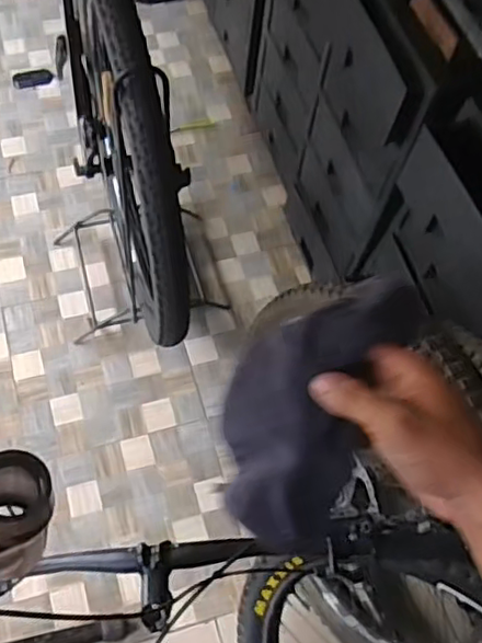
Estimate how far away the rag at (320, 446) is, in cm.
50.1
